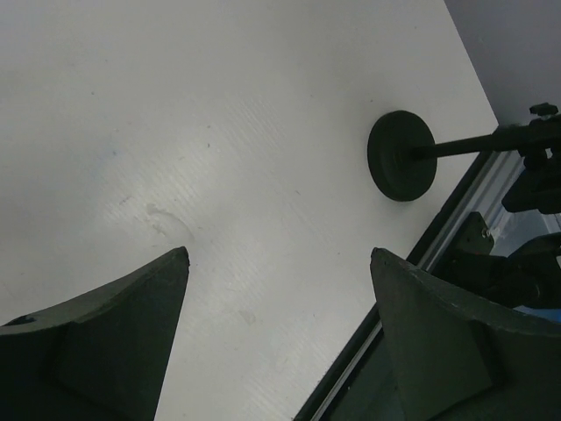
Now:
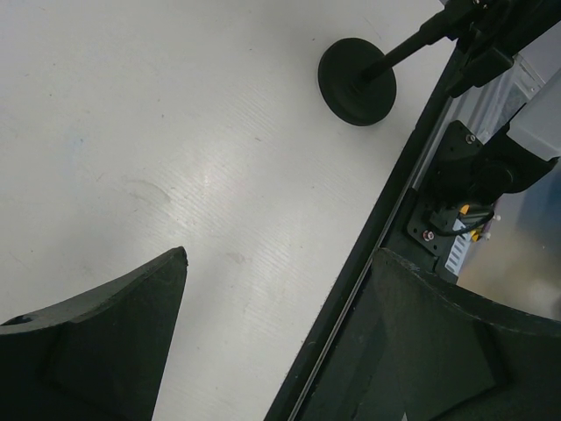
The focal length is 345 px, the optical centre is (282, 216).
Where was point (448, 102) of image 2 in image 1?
[470, 189]
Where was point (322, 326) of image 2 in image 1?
[314, 403]
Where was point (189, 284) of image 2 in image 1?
[192, 340]
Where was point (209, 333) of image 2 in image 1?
[200, 398]
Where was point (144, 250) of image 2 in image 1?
hidden
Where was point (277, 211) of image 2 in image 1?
[299, 273]
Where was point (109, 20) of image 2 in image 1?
[178, 27]
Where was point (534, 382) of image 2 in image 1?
on the gripper
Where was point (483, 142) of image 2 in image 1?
[494, 238]
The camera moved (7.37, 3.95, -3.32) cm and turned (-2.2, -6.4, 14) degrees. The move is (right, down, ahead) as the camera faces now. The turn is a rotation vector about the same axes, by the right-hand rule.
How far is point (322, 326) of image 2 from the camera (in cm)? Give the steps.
Match in image 1: (314, 403)
Lens distortion: small
With the camera's turn undone = (314, 403) rotated by (2.2, 6.4, -14) degrees = (395, 373)
Shift in x = 395 - 322 = 73 px
Pixels from centre = 395 - 282 = 113 px
Depth = (focal length * move right - pixels from centre * move ahead) / shift = (345 * 7.37 - 113 * (-3.32)) / 73 = (2542.65 - (-375.16)) / 73 = 2917.81 / 73 = 40.0 cm
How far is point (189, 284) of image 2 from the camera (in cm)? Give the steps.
Match in image 1: (192, 340)
Lens distortion: small
With the camera's turn undone = (192, 340) rotated by (2.2, 6.4, -14) degrees = (262, 336)
Shift in x = 262 - 189 = 73 px
Pixels from centre = 262 - 282 = -20 px
Depth = (focal length * move right - pixels from centre * move ahead) / shift = (345 * 7.37 - (-20) * (-3.32)) / 73 = (2542.65 - 66.4) / 73 = 2476.25 / 73 = 33.9 cm
